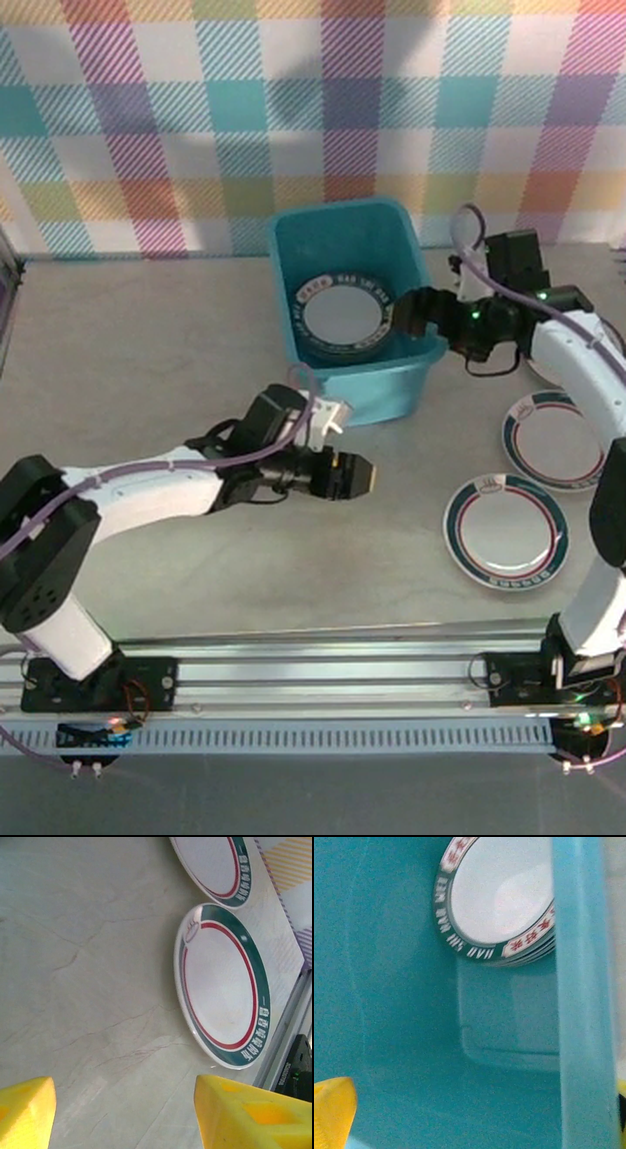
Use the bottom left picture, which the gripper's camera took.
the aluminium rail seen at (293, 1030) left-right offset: right 27.5 centimeters
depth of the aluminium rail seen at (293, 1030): 41.7 centimeters
